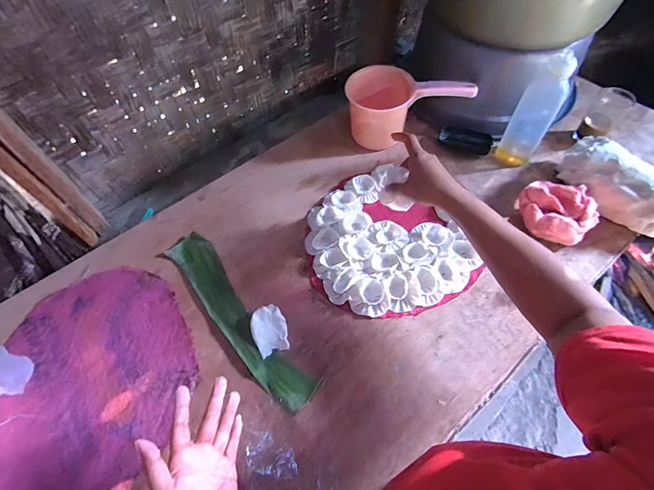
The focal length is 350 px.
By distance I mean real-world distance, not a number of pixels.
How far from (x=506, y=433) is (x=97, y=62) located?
64.85 inches

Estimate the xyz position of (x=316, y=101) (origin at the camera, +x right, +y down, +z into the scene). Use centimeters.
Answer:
(-3.2, -43.2, 105.0)

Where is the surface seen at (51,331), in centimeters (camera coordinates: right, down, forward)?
(-45.9, 14.5, 57.7)

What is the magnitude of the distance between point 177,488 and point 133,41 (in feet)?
2.35

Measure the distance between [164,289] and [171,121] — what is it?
40.8cm

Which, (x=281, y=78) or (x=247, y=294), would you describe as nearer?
(x=247, y=294)

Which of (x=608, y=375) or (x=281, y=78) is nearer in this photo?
(x=608, y=375)

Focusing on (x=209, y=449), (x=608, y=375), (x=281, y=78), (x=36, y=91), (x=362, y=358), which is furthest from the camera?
(x=281, y=78)

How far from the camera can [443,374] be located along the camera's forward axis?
1.712ft

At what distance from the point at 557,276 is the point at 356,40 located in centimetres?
85.8

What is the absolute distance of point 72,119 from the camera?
26.19 inches

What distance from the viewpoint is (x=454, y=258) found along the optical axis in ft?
2.01

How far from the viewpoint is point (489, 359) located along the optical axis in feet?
1.74

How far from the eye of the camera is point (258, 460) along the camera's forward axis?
1.538 feet

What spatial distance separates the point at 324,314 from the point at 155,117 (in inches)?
22.61

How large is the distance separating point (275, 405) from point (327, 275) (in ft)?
0.73

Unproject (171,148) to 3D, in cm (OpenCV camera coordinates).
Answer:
(-37.1, -22.9, 83.5)

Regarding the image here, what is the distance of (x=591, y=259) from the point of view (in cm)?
60.1

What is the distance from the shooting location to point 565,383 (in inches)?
13.38

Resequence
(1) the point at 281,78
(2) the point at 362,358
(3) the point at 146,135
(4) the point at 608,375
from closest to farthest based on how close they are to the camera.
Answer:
(4) the point at 608,375, (2) the point at 362,358, (3) the point at 146,135, (1) the point at 281,78

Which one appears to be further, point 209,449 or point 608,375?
point 209,449

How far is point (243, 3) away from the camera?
0.73 m

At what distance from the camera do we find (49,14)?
1.804ft
